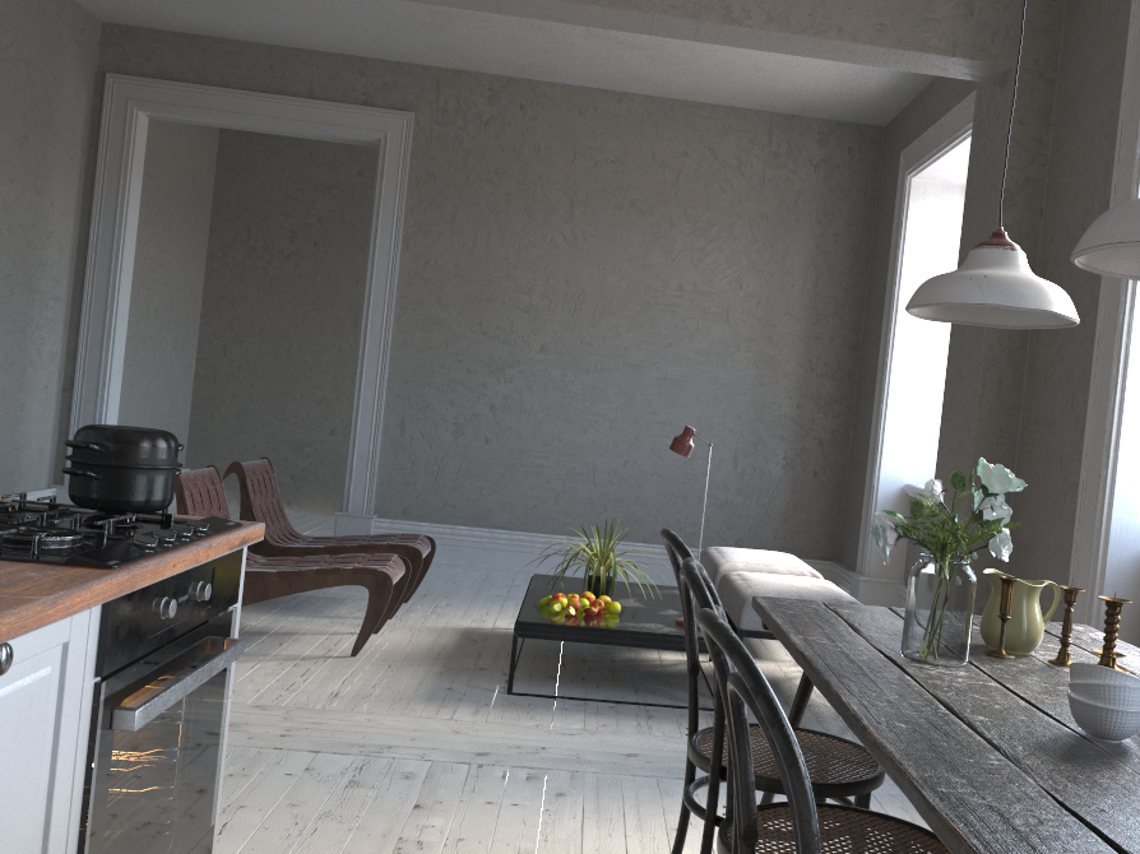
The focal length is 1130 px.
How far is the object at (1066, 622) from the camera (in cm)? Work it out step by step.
Edges: (1072, 586), (1058, 665)
Physical span ≈ 16.8 cm
Span in the image = sqrt((1072 - 1058)^2 + (665 - 586)^2) = 80 px
Depth = focal length * physical span / span in the image = 1130 * 16.8 / 80 = 237.3 cm
